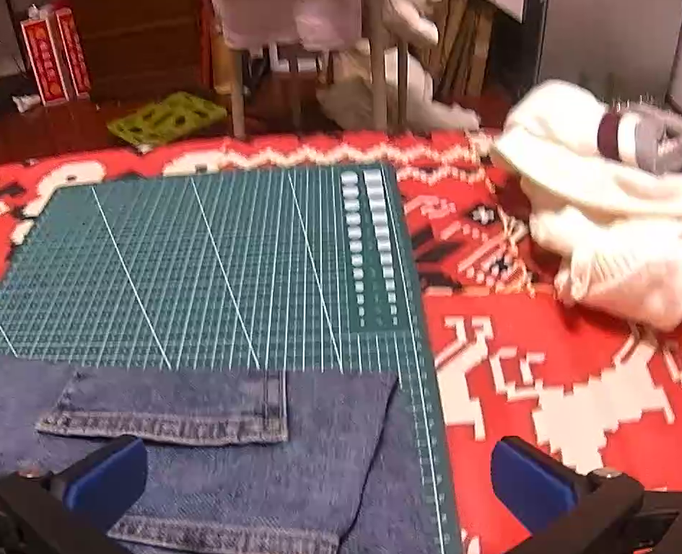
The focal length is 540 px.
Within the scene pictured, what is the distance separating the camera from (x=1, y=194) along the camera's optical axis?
1.445ft

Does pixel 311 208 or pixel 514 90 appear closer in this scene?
pixel 311 208

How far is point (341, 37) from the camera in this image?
977 mm

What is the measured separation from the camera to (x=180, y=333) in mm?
304

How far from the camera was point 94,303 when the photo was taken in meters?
0.325

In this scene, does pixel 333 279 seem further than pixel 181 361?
Yes

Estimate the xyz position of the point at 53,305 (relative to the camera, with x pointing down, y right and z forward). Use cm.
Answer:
(1.7, -19.3, 32.4)

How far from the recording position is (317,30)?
963 millimetres

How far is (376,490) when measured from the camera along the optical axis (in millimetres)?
210

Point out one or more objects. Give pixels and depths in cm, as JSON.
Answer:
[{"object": "dark cabinet", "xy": [138, 24], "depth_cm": 163.0}, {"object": "green cutting mat", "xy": [210, 262], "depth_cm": 35.1}]

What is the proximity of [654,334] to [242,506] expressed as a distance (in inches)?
10.23

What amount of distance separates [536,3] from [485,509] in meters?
1.623

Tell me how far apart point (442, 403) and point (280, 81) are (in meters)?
1.735

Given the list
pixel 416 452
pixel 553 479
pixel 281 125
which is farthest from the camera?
pixel 281 125

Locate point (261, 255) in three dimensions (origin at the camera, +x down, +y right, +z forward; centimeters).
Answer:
(-1.4, -5.2, 35.3)

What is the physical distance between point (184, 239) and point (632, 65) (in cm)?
169.6

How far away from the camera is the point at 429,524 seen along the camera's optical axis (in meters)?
0.209

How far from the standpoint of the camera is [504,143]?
1.181 ft
